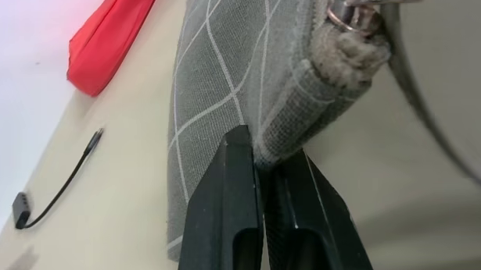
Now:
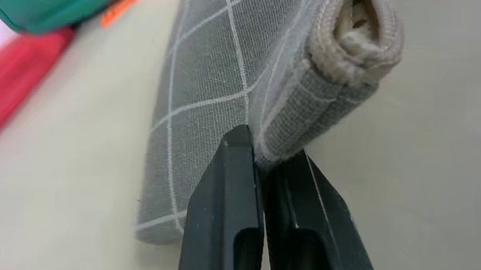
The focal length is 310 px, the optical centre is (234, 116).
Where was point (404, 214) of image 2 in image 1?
out of view
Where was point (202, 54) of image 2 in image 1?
moved
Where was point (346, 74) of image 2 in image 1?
on the gripper
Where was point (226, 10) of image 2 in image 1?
moved
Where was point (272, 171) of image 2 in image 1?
on the gripper
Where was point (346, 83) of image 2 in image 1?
on the gripper
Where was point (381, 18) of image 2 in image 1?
moved
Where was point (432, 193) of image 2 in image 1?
out of view
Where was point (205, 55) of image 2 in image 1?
moved
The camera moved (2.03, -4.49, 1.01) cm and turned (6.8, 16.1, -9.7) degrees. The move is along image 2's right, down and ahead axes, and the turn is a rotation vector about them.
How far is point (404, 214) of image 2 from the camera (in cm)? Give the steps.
Same point in image 1: out of view, so can't triangulate
Depth ~ 12.0 cm
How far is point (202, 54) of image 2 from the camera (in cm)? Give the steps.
Same point in image 1: it moved, so can't triangulate
Depth ~ 15.7 cm
